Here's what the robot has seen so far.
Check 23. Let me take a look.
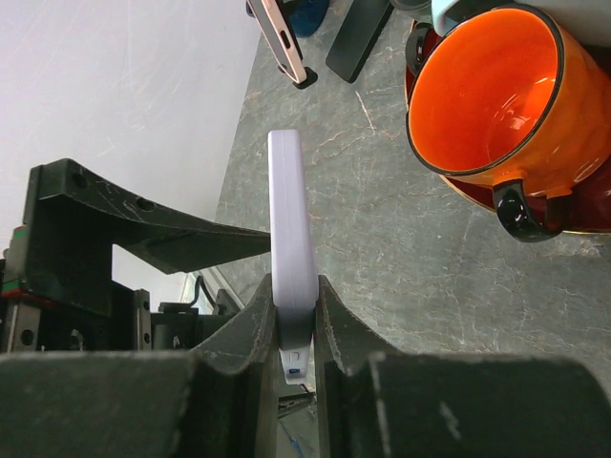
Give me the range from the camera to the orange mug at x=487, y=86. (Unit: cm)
23.8
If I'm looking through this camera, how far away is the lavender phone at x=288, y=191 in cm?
12.0
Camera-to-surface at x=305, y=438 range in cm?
41.0
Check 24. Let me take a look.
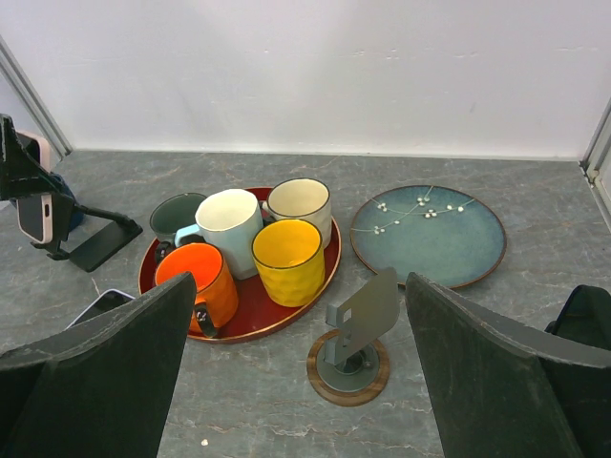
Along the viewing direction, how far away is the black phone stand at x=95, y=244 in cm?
64.0
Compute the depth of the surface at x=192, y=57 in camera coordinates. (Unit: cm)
72.5
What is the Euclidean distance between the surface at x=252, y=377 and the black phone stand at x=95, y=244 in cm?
39.2
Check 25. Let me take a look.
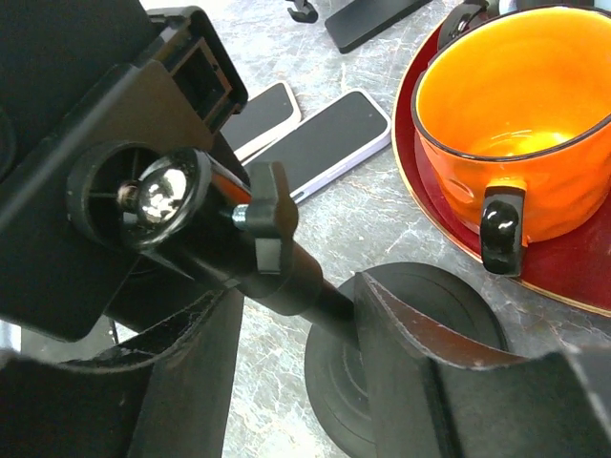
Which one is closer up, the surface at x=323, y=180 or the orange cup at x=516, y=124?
orange cup at x=516, y=124
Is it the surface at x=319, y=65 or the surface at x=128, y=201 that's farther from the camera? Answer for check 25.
surface at x=319, y=65
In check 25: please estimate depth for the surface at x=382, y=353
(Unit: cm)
9.3
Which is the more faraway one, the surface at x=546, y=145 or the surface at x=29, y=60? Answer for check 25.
surface at x=546, y=145
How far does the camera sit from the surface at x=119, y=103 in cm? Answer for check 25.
8.6
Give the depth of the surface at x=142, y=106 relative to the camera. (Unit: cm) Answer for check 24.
83.0
